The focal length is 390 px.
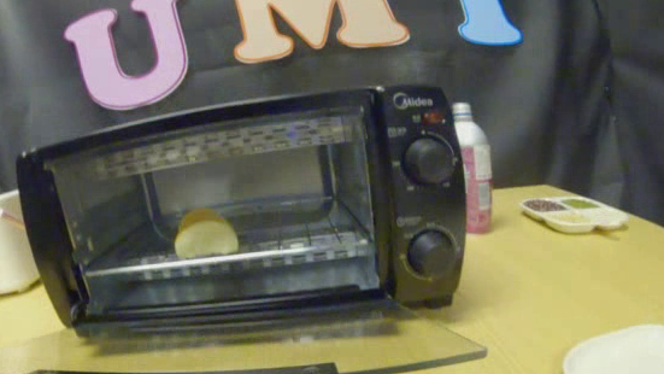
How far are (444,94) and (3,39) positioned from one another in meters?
1.066

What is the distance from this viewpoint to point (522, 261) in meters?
0.421

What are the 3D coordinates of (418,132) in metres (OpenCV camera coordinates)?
(0.063, -0.046, 0.278)

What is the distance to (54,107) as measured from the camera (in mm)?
747

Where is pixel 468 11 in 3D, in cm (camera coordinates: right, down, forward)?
(31.8, -44.7, 74.3)

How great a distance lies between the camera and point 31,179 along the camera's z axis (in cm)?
25.1

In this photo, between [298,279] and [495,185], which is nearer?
[298,279]

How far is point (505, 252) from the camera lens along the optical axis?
0.453m

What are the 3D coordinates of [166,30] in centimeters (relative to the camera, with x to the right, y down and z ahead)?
(-31.0, -39.3, 71.8)

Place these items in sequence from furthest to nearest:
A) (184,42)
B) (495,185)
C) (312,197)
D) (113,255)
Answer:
(495,185)
(184,42)
(312,197)
(113,255)

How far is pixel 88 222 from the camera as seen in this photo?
305 millimetres

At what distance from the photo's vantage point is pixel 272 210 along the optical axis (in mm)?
507

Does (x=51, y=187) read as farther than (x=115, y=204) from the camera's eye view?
No

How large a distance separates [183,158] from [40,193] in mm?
129

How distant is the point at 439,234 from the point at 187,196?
0.331 m

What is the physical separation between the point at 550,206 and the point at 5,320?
81.5cm

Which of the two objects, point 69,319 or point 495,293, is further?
point 495,293

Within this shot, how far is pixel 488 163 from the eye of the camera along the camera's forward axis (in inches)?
20.73

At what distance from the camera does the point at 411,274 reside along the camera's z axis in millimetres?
296

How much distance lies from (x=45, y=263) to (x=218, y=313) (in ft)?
0.518

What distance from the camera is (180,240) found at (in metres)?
0.291

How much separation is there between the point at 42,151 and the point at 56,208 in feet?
0.185

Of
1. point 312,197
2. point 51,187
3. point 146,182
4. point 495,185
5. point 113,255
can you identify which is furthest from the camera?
point 495,185
